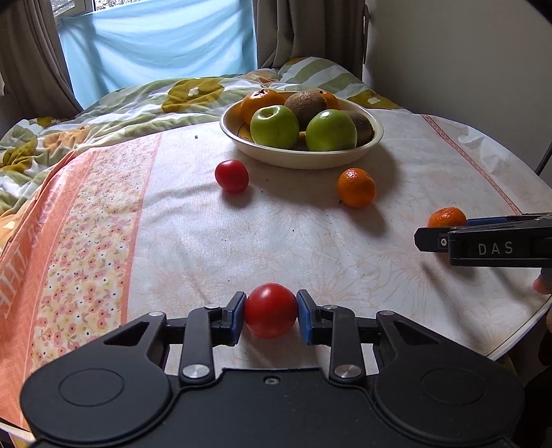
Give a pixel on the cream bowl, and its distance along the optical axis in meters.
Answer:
[344, 160], 0.249 meters

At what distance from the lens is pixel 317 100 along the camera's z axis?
0.27m

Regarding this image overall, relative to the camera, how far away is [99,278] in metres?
0.18

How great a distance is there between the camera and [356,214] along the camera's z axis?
0.23 meters

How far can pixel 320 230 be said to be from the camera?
0.21 metres

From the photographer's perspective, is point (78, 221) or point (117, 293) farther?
point (78, 221)

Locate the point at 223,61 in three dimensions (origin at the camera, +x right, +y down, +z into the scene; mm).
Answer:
(-292, -1064, 1248)

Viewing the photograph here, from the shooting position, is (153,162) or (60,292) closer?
(60,292)

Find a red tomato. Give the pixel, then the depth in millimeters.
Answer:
(271, 309), 132 millimeters

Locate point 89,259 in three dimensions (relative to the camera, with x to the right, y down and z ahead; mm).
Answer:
(-171, 19, 197)

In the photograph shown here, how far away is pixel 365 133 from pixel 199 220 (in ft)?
0.69

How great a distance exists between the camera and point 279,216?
227mm

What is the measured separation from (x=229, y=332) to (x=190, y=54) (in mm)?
1618

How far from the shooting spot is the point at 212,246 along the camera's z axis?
0.675 feet

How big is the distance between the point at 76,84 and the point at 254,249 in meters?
1.74

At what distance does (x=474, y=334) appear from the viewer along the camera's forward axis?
0.469ft

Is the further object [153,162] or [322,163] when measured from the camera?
[153,162]

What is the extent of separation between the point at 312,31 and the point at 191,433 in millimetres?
1460

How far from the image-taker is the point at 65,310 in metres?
0.16

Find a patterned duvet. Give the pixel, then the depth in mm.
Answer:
(120,103), 947 mm
